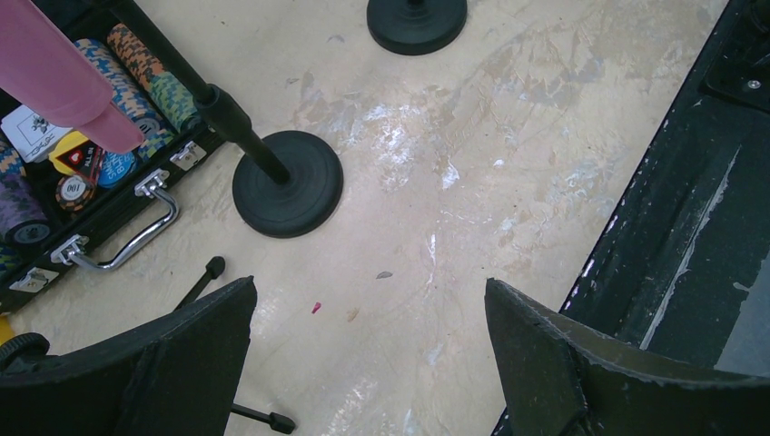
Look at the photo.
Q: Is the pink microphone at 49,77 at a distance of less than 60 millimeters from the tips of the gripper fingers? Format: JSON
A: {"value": false}
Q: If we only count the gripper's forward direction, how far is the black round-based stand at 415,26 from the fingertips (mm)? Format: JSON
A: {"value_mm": 344}
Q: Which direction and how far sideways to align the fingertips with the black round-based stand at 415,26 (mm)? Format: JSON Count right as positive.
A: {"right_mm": 35}
